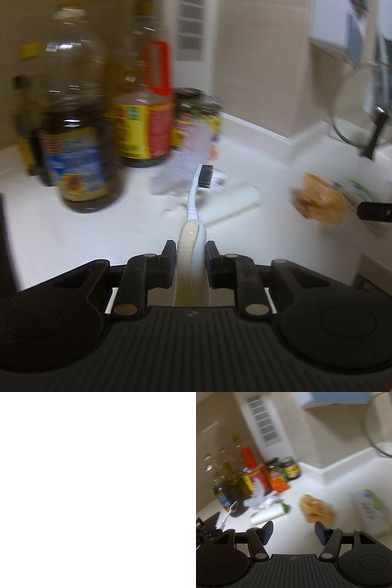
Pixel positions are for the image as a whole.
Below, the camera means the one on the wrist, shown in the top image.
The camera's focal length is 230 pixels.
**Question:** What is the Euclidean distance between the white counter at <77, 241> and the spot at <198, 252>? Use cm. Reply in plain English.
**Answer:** From the white counter at <77, 241> to the spot at <198, 252> it is 20.1 centimeters.

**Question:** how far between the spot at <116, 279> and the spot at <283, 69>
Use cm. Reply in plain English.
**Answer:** Taking depth into account, the spot at <116, 279> and the spot at <283, 69> are 44.1 centimeters apart.

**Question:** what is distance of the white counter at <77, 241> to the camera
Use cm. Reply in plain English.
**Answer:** The white counter at <77, 241> appears at a camera distance of 26.0 centimeters.

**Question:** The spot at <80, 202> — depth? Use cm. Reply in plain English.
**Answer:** The spot at <80, 202> appears at a camera distance of 28.4 centimeters.

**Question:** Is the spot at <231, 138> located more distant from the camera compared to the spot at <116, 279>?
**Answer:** yes

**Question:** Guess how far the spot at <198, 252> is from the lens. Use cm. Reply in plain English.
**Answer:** The estimated depth of the spot at <198, 252> from the camera is 13.5 centimeters.

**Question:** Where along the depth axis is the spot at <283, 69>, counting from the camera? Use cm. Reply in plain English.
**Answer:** The camera sees the spot at <283, 69> at a depth of 36.0 centimeters.

